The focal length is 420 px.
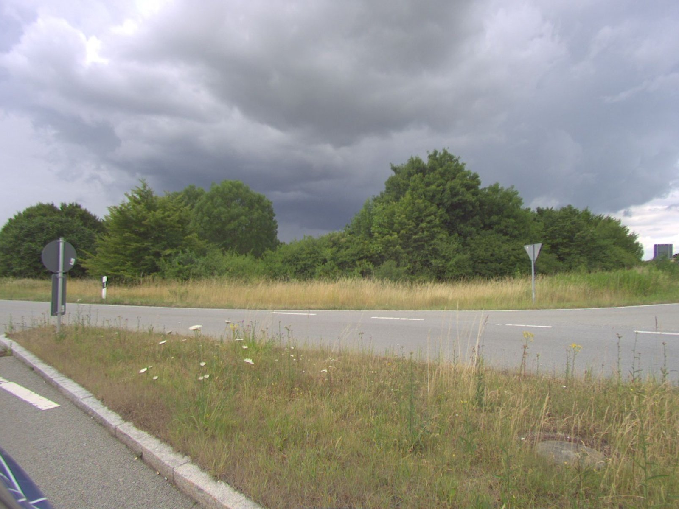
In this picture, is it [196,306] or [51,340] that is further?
[196,306]

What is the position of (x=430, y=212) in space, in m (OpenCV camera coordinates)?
(6.10, -2.70, 28.25)

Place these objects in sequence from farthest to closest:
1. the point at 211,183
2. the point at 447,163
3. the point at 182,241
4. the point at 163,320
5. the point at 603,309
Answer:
the point at 211,183, the point at 447,163, the point at 182,241, the point at 603,309, the point at 163,320

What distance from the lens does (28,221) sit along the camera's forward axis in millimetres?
45410

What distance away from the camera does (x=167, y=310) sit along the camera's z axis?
46.3 feet

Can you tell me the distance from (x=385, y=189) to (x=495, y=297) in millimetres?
19807

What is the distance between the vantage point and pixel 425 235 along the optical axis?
2702 cm

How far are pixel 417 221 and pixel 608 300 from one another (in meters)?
12.8

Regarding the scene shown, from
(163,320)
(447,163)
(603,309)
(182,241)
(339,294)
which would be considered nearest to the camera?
(163,320)

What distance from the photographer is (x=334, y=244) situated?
28922mm

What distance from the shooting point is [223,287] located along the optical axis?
68.1ft

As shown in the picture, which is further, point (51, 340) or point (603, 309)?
point (603, 309)

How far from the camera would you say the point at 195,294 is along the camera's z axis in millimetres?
19550

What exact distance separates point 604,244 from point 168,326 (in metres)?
35.2

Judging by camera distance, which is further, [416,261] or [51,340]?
[416,261]

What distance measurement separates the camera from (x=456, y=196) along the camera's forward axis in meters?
29.8

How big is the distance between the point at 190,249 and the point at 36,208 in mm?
31541

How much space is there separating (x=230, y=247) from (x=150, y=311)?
1833cm

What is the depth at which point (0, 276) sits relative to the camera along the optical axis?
36.5m

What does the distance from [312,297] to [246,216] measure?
16.6 m

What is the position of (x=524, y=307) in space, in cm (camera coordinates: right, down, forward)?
(632, 175, 1447)

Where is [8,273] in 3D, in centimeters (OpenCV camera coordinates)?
(-2810, 157, 3590)

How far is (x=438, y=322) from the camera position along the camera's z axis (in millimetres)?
10501
